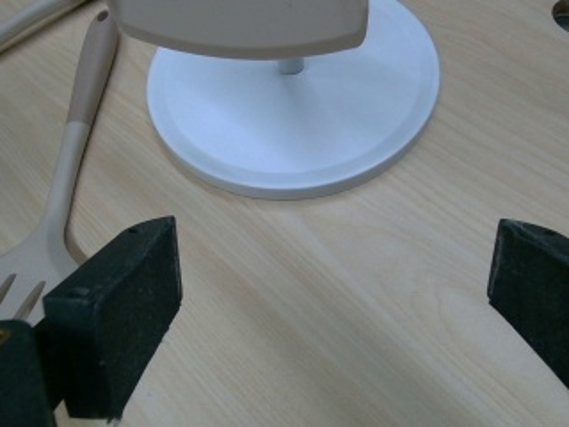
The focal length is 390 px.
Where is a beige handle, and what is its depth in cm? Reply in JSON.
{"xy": [102, 38], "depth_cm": 29.2}
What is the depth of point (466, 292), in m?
0.207
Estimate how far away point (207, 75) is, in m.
0.273
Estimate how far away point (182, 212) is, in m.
0.239
